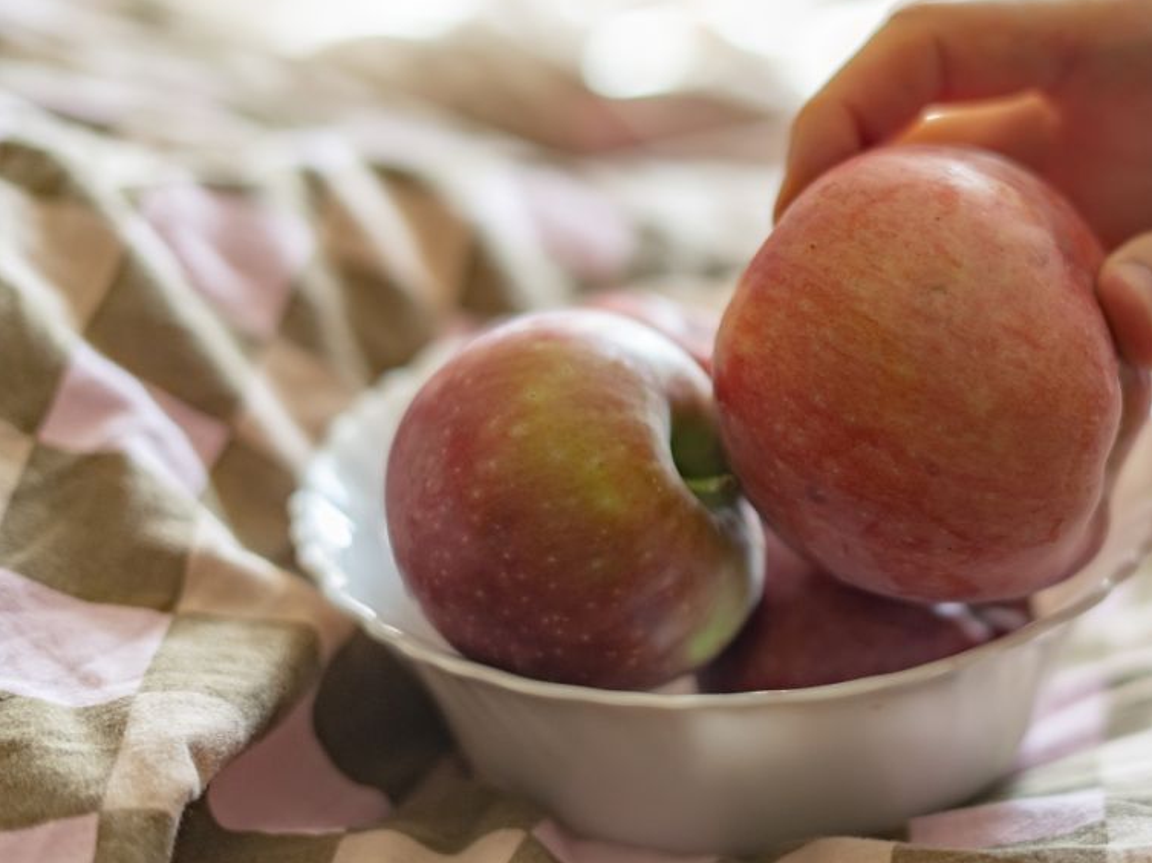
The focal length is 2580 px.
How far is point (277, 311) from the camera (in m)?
0.545
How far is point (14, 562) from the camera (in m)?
0.452
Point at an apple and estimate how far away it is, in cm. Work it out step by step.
Position in the image: (927, 377)
Endpoints: (875, 150), (978, 600)
Size in the image = sqrt((978 - 875)^2 + (600 - 150)^2) = 462 px
Real size: about 8.0 cm
Depth = focal length * real size / size in the image = 2580 * 8.0 / 462 = 44.7 cm
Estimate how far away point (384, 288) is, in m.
0.575
